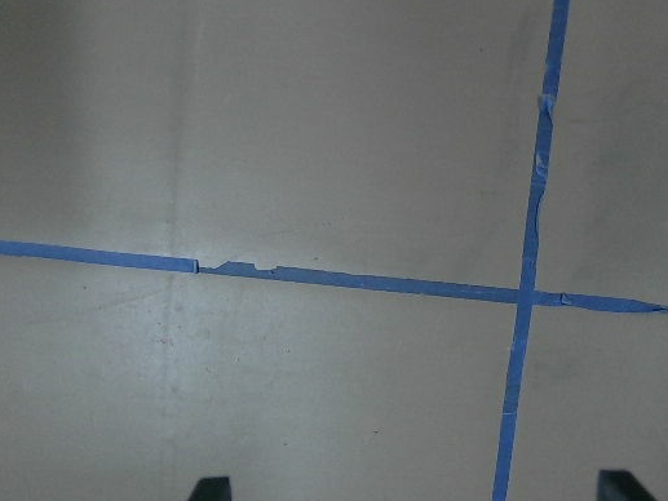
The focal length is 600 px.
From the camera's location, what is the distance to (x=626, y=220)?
15.40 inches

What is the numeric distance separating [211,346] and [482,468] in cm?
21.7

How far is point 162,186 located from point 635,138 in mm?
325

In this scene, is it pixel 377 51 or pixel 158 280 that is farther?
pixel 158 280

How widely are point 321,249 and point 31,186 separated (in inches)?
8.47

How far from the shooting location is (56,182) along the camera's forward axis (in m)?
0.443

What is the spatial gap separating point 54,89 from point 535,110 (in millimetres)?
333

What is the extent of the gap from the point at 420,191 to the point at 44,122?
271 millimetres

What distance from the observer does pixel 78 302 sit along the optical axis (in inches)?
17.77

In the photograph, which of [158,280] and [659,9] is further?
[158,280]

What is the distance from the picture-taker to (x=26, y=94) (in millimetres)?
439

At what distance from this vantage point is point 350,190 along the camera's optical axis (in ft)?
1.360

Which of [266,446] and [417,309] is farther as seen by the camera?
[266,446]

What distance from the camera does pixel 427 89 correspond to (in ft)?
1.312

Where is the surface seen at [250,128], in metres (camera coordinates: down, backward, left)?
(-0.084, -0.419, 0.058)

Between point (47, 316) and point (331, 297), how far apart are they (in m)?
0.214

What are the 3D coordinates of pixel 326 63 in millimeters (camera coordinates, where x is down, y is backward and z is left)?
(-126, -407, 5)

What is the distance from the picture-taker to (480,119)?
1.303ft

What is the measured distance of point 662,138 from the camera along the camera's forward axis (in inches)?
15.05

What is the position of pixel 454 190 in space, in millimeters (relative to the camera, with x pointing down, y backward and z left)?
(-41, -405, -82)

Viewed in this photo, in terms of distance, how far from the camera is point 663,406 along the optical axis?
0.401 metres
